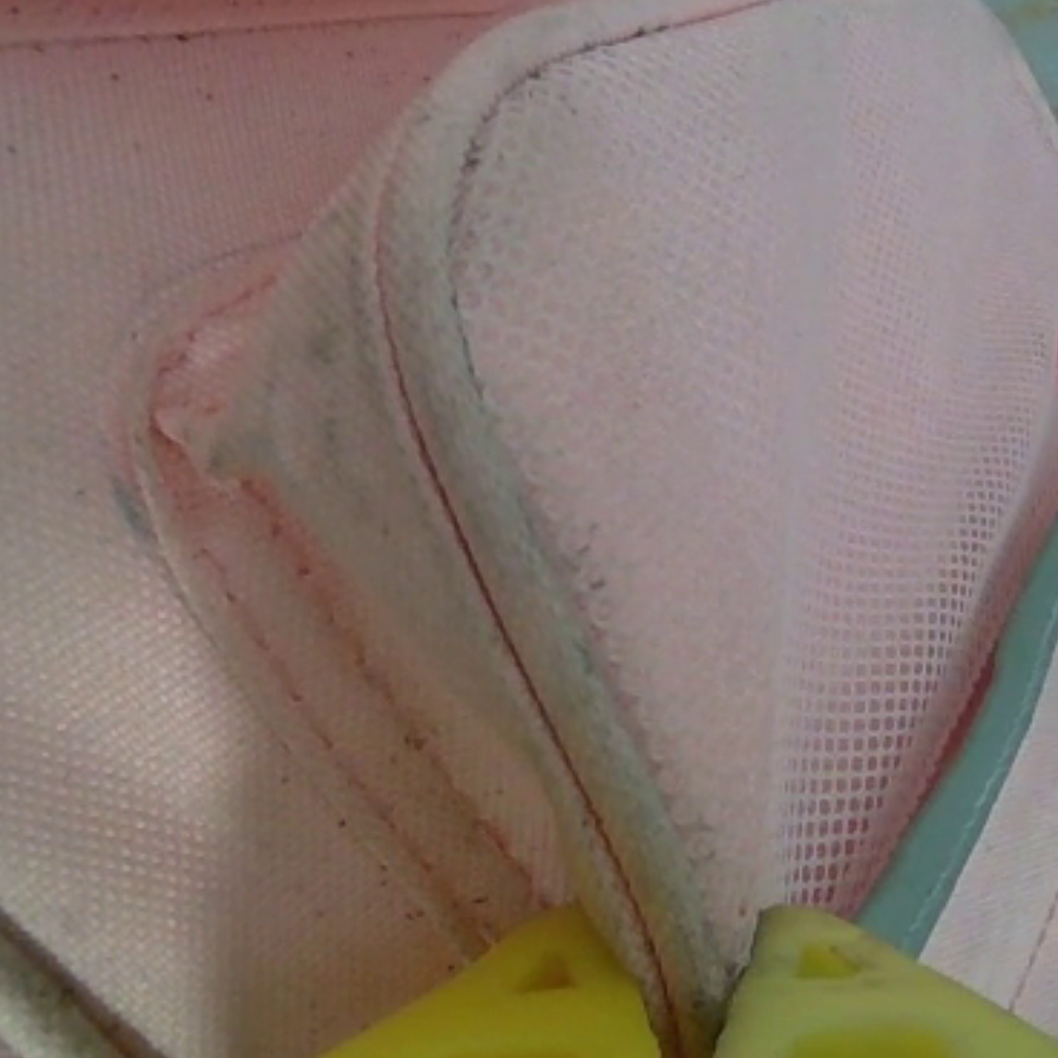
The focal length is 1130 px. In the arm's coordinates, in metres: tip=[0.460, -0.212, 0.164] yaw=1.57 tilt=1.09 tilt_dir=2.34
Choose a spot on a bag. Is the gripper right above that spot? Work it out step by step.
Bag: at (740, 438)
Going straight down, the gripper lands at: (710, 973)
Gap right in the picture ≈ -0.003 m
Gap up in the picture ≈ 0.044 m
Picture right, in the arm's axes = (cos(yaw), sin(yaw)) = (cos(1.57), sin(1.57)) = (0.001, 1.000)
Picture up, in the arm's axes = (-sin(yaw), cos(yaw)) = (-1.000, 0.001)
Move = gap right × picture right + gap up × picture up = -0.003 × (0.001, 1.000) + 0.044 × (-1.000, 0.001) = (-0.044, -0.003) m
New position = tip + move = (0.460, -0.212) + (-0.044, -0.003) = (0.416, -0.215) m
Distance to move = √((-0.044)² + (-0.003)²) = 0.044 m
Lined up (within 0.02 m)? 0.044 ≥ 0.02, so no
